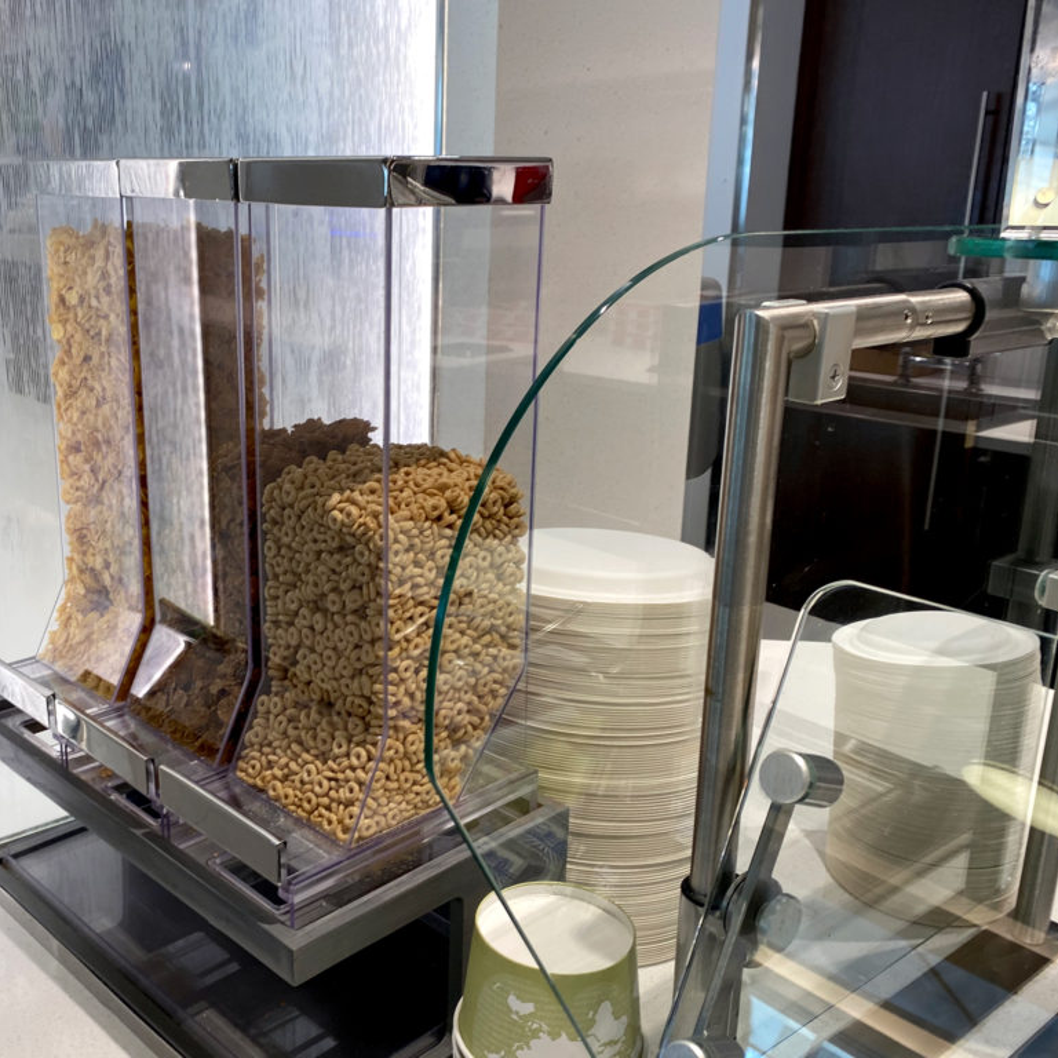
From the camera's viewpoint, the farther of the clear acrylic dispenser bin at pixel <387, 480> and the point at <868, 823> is the clear acrylic dispenser bin at pixel <387, 480>.
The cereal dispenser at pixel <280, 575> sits 101.1cm from the camera.
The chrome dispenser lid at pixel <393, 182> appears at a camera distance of 87.7cm.
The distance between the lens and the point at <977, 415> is 71.6cm.
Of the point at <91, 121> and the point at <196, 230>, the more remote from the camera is the point at <91, 121>.
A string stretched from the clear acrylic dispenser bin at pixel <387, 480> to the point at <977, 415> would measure 33.4cm.
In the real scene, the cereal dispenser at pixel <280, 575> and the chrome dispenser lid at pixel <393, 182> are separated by 26.0cm, point to point.
